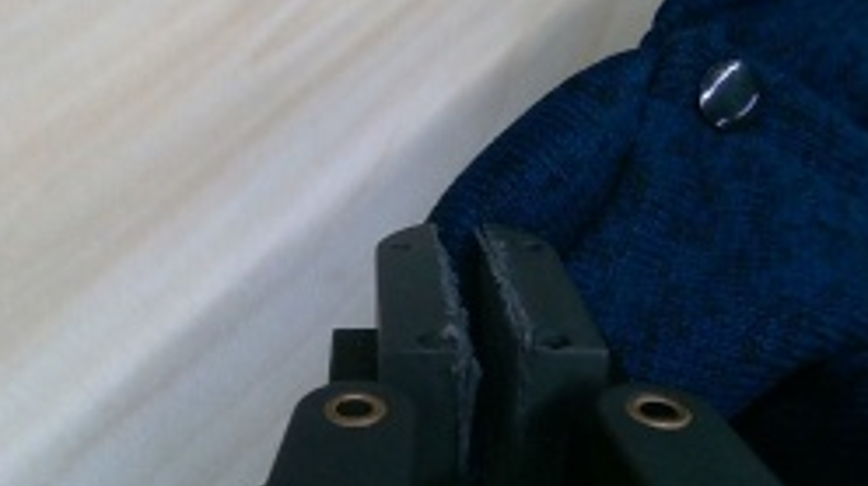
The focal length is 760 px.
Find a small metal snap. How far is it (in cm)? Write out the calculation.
Location: (729, 92)
Endpoints: (728, 61), (728, 127)
Apparent size = 127 − 61 = 66 px
True size ≈ 1.0 cm
Distance = focal length × true size ÷ apparent size = 760 × 1.0 ÷ 66 = 11.5 cm
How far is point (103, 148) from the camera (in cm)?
20.8
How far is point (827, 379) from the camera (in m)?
0.093
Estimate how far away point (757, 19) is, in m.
0.131
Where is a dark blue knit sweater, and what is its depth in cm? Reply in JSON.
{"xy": [789, 225], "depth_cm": 10.3}
